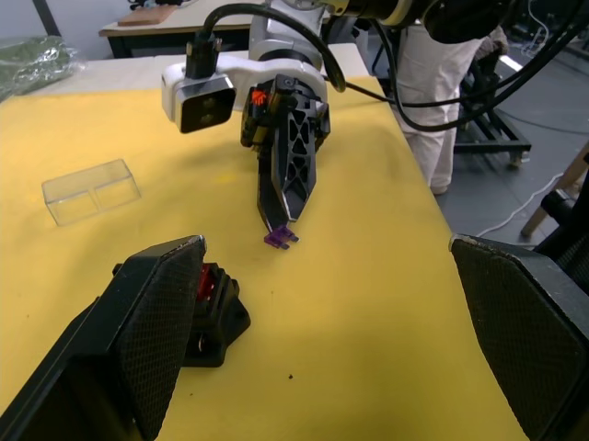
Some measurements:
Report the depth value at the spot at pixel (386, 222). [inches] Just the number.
9.9

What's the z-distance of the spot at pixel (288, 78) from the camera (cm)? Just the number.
25.9

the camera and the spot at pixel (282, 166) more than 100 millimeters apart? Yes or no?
Yes

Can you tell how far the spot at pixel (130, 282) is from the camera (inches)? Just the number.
2.7

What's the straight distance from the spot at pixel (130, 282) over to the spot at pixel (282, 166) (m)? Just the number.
0.175

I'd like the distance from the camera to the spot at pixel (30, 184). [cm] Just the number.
33.1

